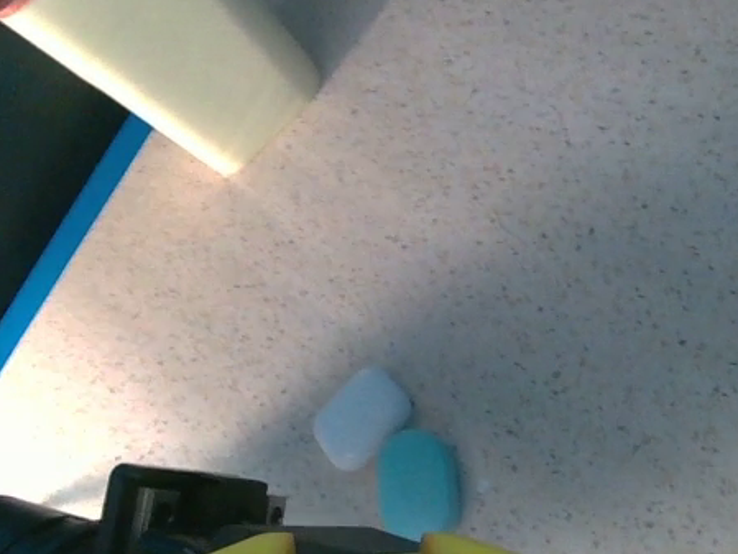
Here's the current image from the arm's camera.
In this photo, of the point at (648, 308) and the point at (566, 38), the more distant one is the point at (566, 38).
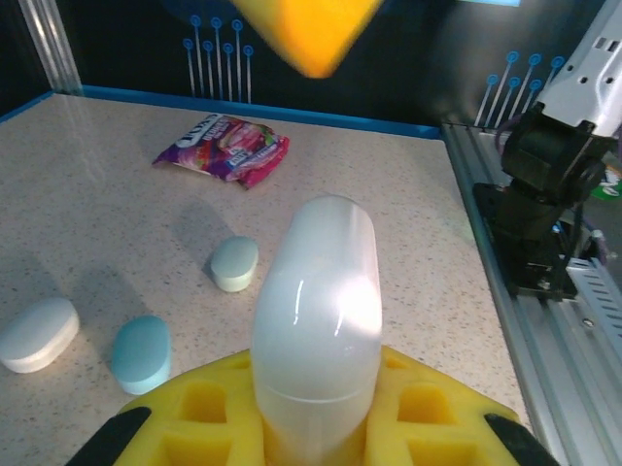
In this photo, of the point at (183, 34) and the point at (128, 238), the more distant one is the point at (183, 34).
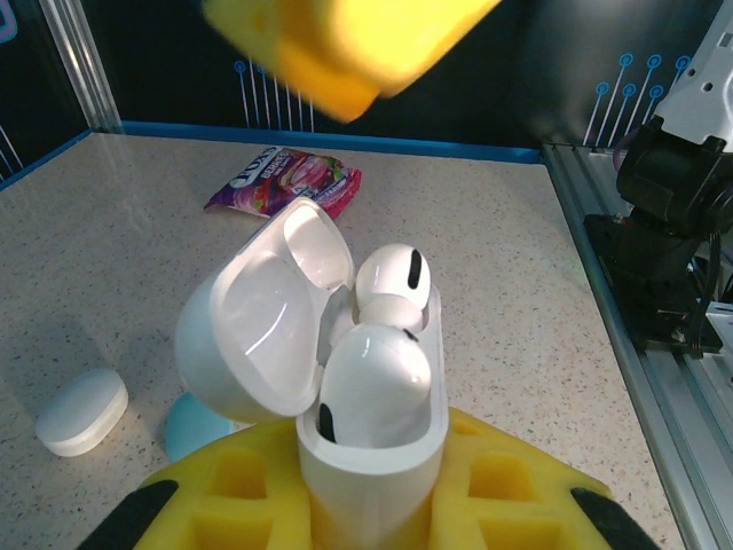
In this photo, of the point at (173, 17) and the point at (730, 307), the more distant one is the point at (173, 17).
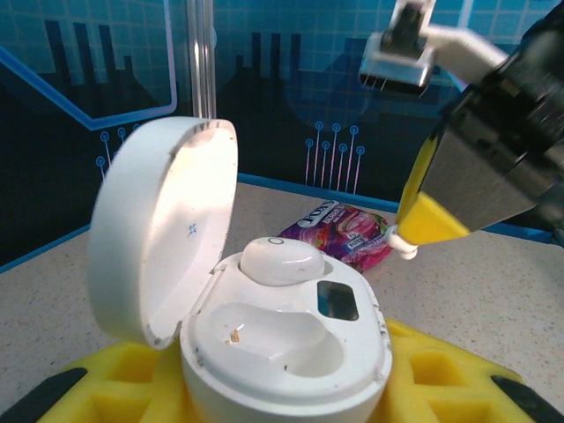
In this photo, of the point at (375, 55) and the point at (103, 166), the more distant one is the point at (103, 166).
